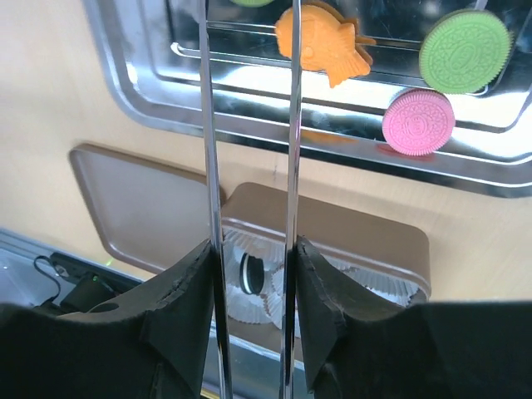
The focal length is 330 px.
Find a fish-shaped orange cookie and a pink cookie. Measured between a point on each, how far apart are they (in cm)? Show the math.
Fish-shaped orange cookie: at (327, 39), depth ≈ 19.1 cm
Pink cookie: at (418, 122), depth ≈ 21.2 cm
Offset across the image ≈ 7.6 cm
Depth offset = 21.2 − 19.1 = 2.1 cm
Straight-line distance = √(offset across the image² + depth offset²) = √(7.6² + 2.1²) = 7.9 cm
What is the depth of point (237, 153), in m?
0.289
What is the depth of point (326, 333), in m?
0.061
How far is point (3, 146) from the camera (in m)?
0.408
